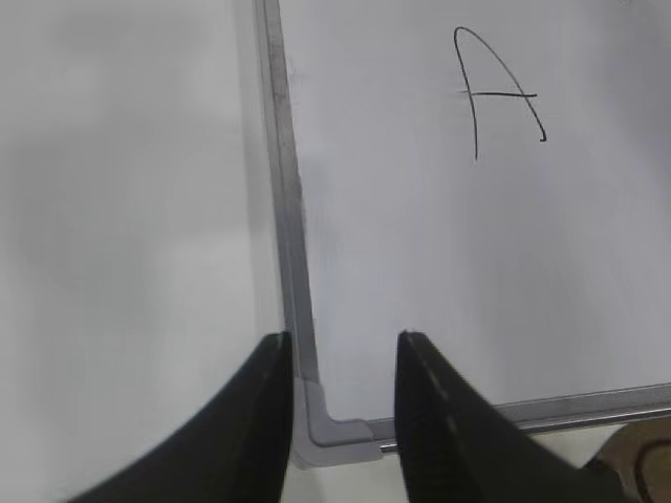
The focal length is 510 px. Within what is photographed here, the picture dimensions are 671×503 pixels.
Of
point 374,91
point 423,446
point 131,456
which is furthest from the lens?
point 374,91

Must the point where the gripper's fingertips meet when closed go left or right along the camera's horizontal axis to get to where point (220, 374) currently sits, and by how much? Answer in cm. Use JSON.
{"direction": "left", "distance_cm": 6.8}

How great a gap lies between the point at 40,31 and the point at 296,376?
0.289 meters

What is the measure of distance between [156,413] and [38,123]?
199 millimetres

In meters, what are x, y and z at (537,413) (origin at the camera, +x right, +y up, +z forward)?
(0.117, -0.104, 0.302)

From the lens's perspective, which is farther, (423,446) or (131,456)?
(131,456)

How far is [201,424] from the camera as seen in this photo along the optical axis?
7.9 centimetres

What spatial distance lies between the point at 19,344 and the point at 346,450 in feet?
0.631

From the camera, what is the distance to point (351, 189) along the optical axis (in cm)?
33.6

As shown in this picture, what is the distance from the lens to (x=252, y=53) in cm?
36.1

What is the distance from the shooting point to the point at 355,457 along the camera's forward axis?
0.284 m

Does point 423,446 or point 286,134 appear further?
point 286,134

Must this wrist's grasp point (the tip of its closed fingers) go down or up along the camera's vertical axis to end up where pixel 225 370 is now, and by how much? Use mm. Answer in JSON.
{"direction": "down", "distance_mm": 43}

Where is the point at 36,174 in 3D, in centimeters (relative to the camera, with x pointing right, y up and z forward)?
(-18.6, 3.7, 32.3)

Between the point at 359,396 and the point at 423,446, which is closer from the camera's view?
the point at 423,446

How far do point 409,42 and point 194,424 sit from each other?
0.347 metres

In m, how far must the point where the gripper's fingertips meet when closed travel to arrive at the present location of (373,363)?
0.189

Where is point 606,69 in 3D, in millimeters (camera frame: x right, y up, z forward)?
(198, 120, 380)

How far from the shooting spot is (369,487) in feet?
0.932

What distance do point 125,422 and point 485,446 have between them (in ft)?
0.858

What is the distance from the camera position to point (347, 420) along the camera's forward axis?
291 millimetres

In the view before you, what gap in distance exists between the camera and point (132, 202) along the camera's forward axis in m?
0.322

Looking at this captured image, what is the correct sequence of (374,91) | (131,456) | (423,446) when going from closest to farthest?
(423,446) < (131,456) < (374,91)

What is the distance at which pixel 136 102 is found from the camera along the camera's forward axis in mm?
343

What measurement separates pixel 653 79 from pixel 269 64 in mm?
279

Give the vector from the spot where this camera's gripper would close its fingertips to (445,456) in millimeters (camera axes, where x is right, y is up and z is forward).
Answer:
(13, 3, -44)

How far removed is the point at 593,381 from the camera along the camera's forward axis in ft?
1.017
